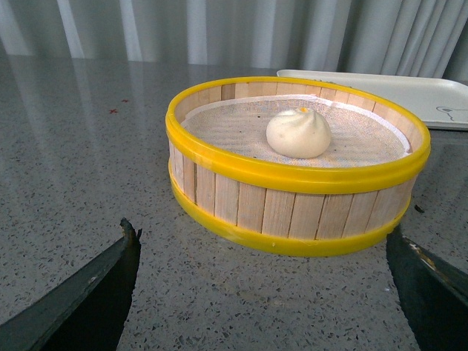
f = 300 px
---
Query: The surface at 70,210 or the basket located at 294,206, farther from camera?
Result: surface at 70,210
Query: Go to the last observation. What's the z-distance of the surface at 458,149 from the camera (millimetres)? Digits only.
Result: 370
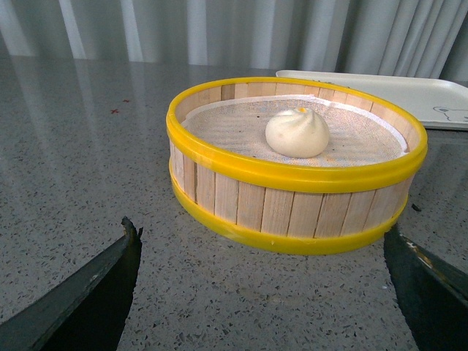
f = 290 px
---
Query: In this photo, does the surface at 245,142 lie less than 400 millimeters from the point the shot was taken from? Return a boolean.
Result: True
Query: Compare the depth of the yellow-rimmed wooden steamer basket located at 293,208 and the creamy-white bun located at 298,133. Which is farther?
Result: creamy-white bun
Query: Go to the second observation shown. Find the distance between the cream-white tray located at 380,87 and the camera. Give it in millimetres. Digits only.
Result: 621
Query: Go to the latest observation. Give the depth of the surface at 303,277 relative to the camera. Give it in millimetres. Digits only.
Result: 186
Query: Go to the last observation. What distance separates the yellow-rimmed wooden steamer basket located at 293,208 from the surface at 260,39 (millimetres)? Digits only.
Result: 626
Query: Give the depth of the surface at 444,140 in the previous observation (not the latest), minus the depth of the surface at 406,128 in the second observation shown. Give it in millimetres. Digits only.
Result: 132
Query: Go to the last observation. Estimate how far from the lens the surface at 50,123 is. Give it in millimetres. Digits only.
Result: 366
